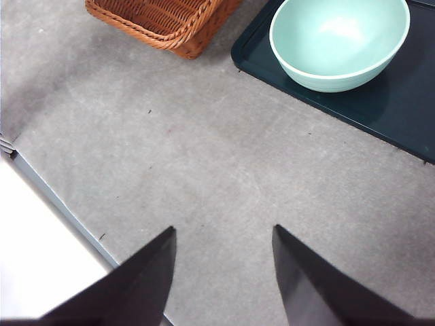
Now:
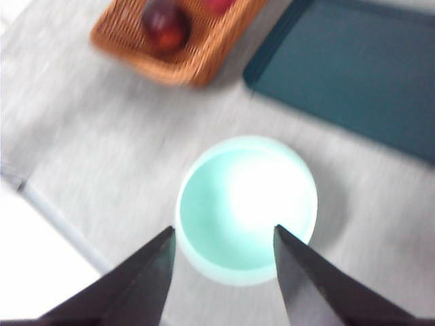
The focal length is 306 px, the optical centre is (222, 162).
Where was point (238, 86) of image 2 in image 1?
[227, 64]
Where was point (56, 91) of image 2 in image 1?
[49, 55]
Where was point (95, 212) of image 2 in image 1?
[78, 174]
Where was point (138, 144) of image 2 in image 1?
[126, 112]
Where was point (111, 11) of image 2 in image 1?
out of view
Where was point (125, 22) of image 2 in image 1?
out of view
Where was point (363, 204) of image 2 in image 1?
[332, 182]
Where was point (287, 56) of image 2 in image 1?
hidden
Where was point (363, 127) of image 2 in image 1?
[342, 109]
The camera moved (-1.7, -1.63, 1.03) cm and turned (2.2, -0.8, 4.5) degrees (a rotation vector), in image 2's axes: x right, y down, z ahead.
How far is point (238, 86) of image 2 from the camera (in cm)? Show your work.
In image 1: (227, 64)
Lens distortion: small
Corrected for the turn = (227, 64) rotated by (-2.2, 0.8, -4.5) degrees = (224, 77)
Shift in x = 224 - 238 = -14 px
Pixels from centre = 224 - 222 = 2 px
Depth = (focal length * move right - pixels from centre * move ahead) / shift = (306 * (-1.7) - 2 * 1.03) / (-14) = (-520.2 - 2.06) / (-14) = -522.26 / (-14) = 37.3 cm
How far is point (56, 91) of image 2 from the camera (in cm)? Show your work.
In image 1: (49, 55)
Lens distortion: small
Corrected for the turn = (49, 55) rotated by (-2.2, 0.8, -4.5) degrees = (49, 82)
Shift in y = 82 - 91 = -9 px, too small to triangulate
Depth: about 48.1 cm
